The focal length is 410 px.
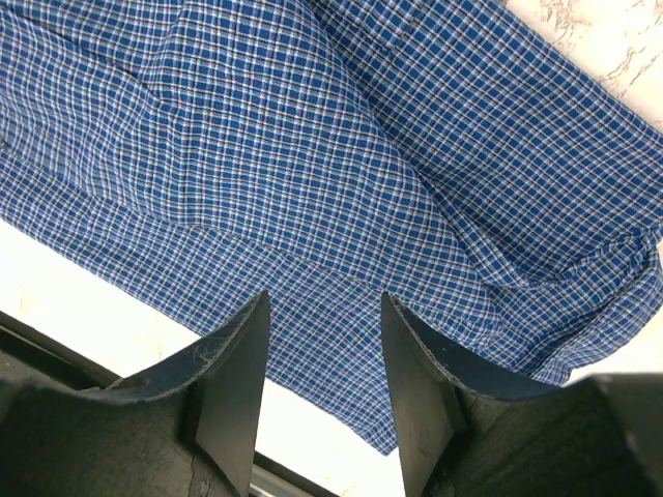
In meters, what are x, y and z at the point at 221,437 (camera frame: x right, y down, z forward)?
(-0.022, 0.038, 0.082)

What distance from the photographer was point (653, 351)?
10.49 inches

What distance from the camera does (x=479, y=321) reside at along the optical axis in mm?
236

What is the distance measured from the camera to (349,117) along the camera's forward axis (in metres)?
0.196

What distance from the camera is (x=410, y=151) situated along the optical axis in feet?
0.727

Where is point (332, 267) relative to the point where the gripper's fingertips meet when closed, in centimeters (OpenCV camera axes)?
(0.3, -1.0, 8.1)

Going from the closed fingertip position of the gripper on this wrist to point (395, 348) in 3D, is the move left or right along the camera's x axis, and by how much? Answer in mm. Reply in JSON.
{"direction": "right", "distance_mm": 21}

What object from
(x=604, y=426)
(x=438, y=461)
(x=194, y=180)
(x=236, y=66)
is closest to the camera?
(x=604, y=426)

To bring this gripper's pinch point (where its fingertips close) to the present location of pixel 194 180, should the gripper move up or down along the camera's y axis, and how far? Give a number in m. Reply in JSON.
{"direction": "up", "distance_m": 0.057}

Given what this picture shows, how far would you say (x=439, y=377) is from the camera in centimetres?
7.6

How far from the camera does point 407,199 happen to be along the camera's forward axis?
209 millimetres

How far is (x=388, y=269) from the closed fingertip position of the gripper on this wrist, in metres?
0.085

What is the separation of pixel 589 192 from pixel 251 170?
183 mm

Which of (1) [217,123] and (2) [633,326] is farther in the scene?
(2) [633,326]

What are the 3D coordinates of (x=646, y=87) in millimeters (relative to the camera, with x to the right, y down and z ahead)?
(165, -84, 208)

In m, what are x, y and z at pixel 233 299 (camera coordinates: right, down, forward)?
(-0.063, 0.033, 0.266)

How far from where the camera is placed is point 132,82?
0.670ft

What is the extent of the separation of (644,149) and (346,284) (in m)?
0.174

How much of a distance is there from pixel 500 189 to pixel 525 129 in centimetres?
3.4

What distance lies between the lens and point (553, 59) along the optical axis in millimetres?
197

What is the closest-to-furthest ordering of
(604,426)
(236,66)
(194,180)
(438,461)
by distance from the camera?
(604,426)
(438,461)
(236,66)
(194,180)

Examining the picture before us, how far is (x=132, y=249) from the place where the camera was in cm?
25.8

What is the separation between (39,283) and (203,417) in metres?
0.298

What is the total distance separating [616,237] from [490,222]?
0.068m

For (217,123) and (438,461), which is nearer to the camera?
(438,461)
